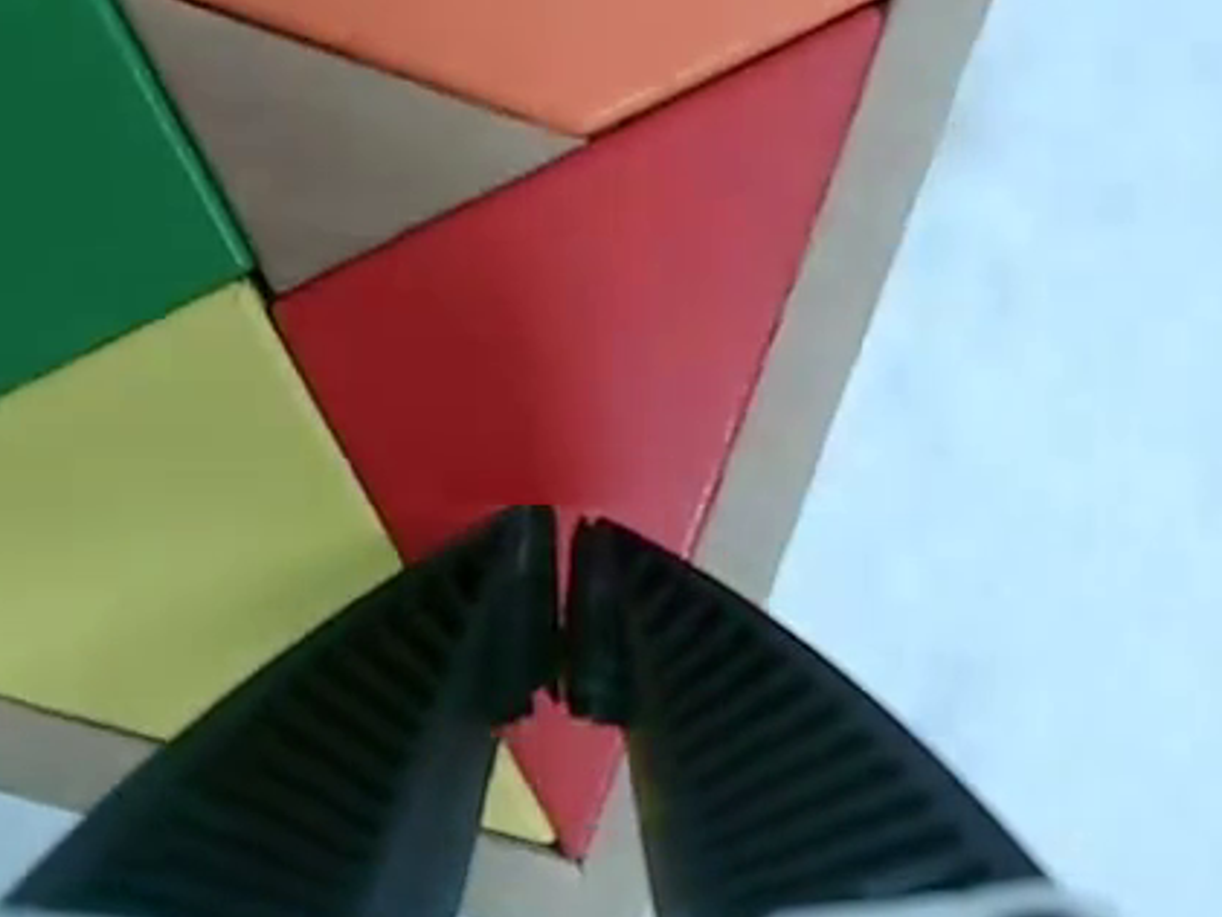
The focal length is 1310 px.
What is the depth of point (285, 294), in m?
0.133
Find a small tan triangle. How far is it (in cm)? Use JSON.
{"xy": [309, 149], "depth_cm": 12.9}
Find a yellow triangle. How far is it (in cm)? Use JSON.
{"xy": [94, 523], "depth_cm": 13.6}
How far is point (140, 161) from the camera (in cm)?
12.7
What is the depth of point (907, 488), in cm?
14.9
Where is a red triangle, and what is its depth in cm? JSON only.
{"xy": [599, 323], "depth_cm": 13.6}
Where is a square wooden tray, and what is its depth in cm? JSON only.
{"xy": [851, 251], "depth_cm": 13.7}
